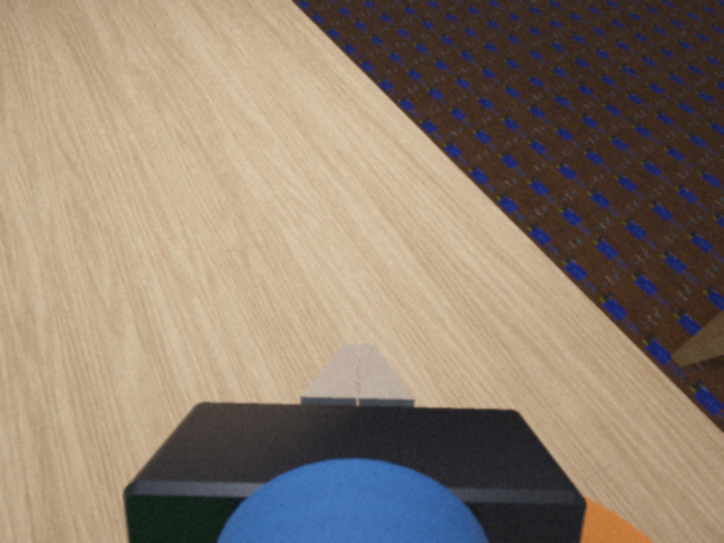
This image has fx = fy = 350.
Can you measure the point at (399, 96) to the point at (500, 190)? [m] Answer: Taking depth into account, the point at (399, 96) and the point at (500, 190) are 0.75 metres apart.
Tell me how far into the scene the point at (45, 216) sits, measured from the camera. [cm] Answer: The range from the camera to the point at (45, 216) is 34 centimetres.
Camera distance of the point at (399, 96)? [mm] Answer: The estimated depth of the point at (399, 96) from the camera is 1821 millimetres.
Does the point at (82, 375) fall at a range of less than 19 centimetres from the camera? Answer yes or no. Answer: no
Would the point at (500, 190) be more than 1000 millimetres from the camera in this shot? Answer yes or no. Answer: yes
